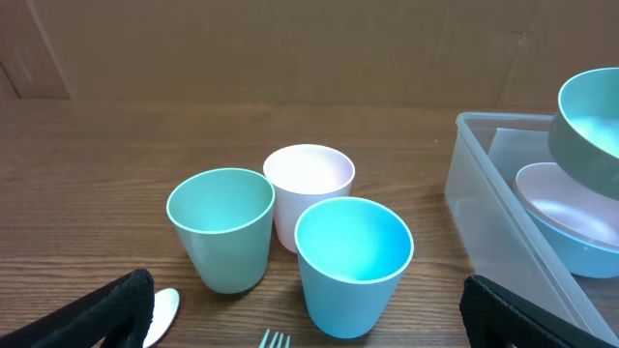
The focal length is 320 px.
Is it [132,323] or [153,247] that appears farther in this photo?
[153,247]

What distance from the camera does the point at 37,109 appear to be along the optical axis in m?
0.546

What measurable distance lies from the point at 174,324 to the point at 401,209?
250 millimetres

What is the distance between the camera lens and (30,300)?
9.88 inches

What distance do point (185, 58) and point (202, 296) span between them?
1.407 feet

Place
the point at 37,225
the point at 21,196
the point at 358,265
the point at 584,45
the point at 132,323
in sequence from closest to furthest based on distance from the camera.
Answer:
1. the point at 132,323
2. the point at 358,265
3. the point at 37,225
4. the point at 21,196
5. the point at 584,45

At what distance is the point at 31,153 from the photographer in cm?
42.9

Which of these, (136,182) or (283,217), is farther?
(136,182)

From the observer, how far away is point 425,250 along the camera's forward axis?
0.306 metres

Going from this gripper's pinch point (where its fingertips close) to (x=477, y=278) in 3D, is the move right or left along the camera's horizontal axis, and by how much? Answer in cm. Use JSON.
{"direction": "right", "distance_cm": 4.9}

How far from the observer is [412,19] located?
1.670ft

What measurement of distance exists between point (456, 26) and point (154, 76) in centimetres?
52.5

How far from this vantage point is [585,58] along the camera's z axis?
55.1 cm

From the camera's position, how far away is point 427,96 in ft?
1.921

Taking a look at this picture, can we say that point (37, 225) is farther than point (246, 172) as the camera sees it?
Yes

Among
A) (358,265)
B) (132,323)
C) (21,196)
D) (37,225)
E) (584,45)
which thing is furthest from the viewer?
(584,45)

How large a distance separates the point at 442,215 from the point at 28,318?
1.265 feet

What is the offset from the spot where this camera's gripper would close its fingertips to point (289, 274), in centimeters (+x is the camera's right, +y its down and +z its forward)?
(-1.7, 5.4, 18.4)

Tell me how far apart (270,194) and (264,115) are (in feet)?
1.078

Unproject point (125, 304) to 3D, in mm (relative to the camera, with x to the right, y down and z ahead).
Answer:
(-48, 34, 81)

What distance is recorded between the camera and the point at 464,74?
1.847ft

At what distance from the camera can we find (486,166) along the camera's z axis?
0.255 m

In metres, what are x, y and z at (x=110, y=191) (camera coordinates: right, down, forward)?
(-0.235, 0.020, 0.367)

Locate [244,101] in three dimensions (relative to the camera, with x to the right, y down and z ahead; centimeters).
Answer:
(-12.3, -13.8, 58.3)

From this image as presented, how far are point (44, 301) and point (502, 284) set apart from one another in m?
0.359

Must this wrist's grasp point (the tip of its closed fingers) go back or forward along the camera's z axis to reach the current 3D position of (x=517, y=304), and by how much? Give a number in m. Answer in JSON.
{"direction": "back", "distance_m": 0.022}

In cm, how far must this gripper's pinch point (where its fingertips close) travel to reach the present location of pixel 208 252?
14.1
